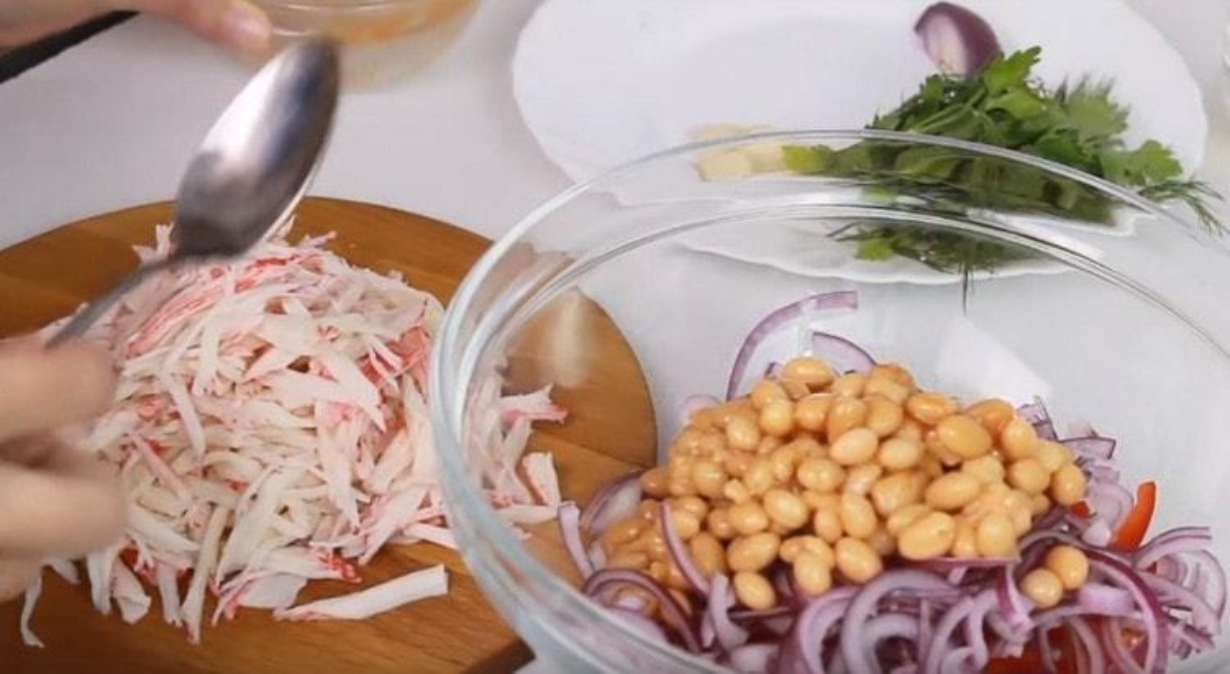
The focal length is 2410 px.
<question>Find the distance between the spoon handle and the camera. Report lengths in centimetres. Tell me briefly.</question>
<answer>About 75.2cm.</answer>
<question>Is it more than 52cm from the camera to the red onion slice at (778, 323)? Return a boolean.</question>
<answer>True</answer>
<question>Kindly provide the distance between the red onion slice at (778, 323) and the spoon handle at (109, 300). Report lengths in centimetres. Tell me briefly.</question>
<answer>approx 22.5cm</answer>
